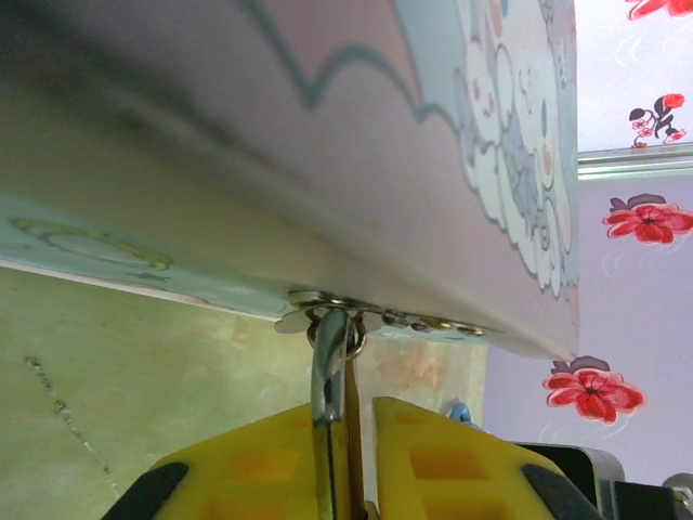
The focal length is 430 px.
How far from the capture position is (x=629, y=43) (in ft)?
1.686

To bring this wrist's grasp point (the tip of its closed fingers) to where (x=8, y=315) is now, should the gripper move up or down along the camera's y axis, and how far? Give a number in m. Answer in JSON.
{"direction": "up", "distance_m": 0.020}

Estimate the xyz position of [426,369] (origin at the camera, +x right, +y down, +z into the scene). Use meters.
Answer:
(0.060, 0.083, 0.318)

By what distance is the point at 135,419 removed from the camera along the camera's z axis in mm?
99

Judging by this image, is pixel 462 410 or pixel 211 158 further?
pixel 462 410

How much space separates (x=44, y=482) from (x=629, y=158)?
806mm

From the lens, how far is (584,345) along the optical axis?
0.609 meters

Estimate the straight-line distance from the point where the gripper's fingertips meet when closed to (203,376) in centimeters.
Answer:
4.7

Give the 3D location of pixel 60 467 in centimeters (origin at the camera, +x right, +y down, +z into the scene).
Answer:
(-5.7, 4.2, 8.4)

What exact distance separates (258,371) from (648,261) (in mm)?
676

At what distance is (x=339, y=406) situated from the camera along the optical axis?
0.069m

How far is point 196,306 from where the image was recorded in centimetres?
11.5

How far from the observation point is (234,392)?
0.427 feet

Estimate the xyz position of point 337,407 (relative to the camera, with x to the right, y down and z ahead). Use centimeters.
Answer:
(-0.1, 2.4, 6.8)

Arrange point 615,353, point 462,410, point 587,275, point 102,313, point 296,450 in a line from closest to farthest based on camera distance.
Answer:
point 296,450, point 102,313, point 462,410, point 615,353, point 587,275

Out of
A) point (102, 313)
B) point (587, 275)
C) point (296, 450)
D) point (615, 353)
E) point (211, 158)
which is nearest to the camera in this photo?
point (211, 158)

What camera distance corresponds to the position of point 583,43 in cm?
52.5

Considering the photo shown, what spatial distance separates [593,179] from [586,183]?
0.043 ft

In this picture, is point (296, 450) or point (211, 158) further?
point (296, 450)

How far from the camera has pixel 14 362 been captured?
7.7 centimetres

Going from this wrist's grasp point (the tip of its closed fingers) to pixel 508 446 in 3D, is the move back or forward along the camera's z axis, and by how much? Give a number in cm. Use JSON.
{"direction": "back", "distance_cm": 2.7}

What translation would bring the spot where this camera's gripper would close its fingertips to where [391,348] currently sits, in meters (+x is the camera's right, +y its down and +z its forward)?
(0.025, 0.023, 0.157)

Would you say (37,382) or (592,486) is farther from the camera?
(592,486)

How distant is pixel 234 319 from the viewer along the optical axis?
0.130 meters

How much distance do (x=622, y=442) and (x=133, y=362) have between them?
0.641m

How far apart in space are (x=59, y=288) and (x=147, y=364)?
29 mm

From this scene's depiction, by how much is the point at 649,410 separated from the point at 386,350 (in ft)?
1.646
